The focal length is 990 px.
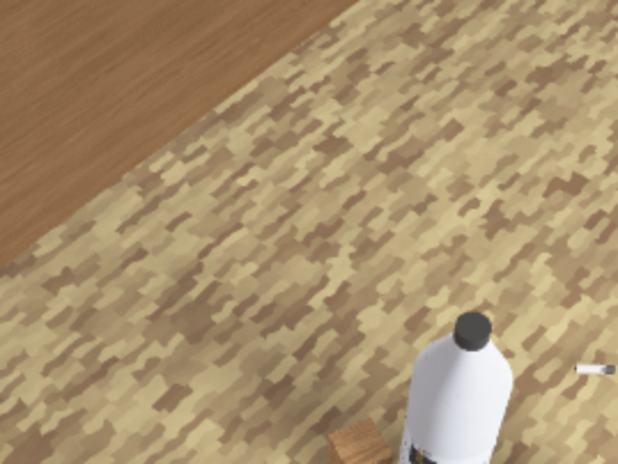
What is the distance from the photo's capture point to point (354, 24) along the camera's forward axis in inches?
60.98

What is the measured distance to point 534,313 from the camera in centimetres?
119.8

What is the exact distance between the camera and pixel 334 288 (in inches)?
48.26

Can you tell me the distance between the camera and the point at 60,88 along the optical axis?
2872mm
